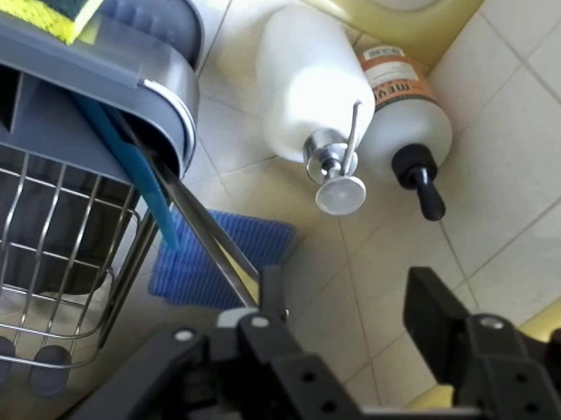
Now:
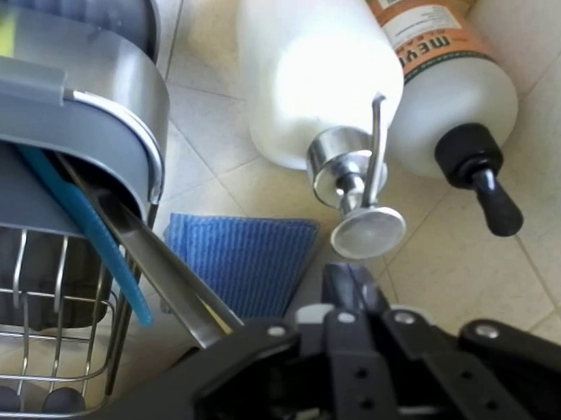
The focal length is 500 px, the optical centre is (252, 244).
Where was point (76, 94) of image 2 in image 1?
[145, 82]
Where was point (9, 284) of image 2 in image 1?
[28, 241]
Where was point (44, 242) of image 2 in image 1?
[68, 209]
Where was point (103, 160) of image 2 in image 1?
[162, 126]
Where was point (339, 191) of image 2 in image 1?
[323, 171]
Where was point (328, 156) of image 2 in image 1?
[318, 145]
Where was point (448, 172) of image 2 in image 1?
[399, 175]
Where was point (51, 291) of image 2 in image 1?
[65, 252]
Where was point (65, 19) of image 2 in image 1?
[135, 29]
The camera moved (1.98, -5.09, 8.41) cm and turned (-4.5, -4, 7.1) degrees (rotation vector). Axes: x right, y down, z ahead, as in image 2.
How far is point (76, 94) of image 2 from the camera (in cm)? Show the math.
In image 1: (145, 82)
Lens distortion: small
Without the rotation = (145, 82) rotated by (4.5, 4, -7.1) degrees = (157, 53)
Shift in x = 157 - 76 = 81 px
Pixels from centre = 157 - 252 = -95 px
Depth = (focal length * move right - pixels from centre * move ahead) / shift = (500 * 1.98 - (-95) * 8.41) / 81 = (990 - (-798.95)) / 81 = 1788.95 / 81 = 22.1 cm
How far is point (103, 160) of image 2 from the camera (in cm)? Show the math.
In image 1: (162, 126)
Lens distortion: small
Without the rotation = (162, 126) rotated by (4.5, 4, -7.1) degrees = (180, 95)
Shift in x = 180 - 103 = 77 px
Pixels from centre = 180 - 252 = -72 px
Depth = (focal length * move right - pixels from centre * move ahead) / shift = (500 * 1.98 - (-72) * 8.41) / 77 = (990 - (-605.52)) / 77 = 1595.52 / 77 = 20.7 cm
